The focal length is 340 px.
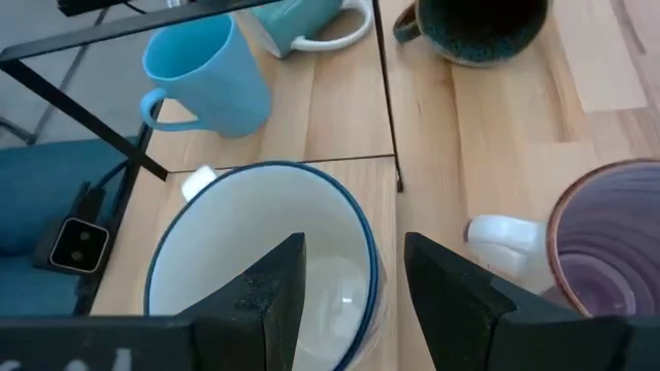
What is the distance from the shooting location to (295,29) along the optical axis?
13.88 inches

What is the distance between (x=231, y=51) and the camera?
27.4 centimetres

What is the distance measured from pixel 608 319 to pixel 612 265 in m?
0.199

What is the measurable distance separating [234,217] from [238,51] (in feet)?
0.634

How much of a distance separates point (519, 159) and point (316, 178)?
204 millimetres

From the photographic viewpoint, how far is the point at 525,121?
0.889 ft

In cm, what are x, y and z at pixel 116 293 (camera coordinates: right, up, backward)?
(-19.5, -9.6, -30.7)

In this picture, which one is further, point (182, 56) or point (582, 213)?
point (182, 56)

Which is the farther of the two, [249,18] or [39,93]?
[249,18]

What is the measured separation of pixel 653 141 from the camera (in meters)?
0.238

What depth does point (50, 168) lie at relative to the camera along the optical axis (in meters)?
0.530

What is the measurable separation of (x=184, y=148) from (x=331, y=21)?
22.2 cm

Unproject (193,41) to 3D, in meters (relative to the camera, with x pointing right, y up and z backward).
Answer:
(-0.124, 0.137, -0.310)

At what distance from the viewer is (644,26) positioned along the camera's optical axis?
28.0 centimetres

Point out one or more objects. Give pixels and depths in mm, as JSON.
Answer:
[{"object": "white mug", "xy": [242, 227], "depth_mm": 147}]

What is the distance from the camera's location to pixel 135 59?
2057 millimetres

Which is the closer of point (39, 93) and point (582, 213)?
point (582, 213)

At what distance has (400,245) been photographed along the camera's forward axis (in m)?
0.253
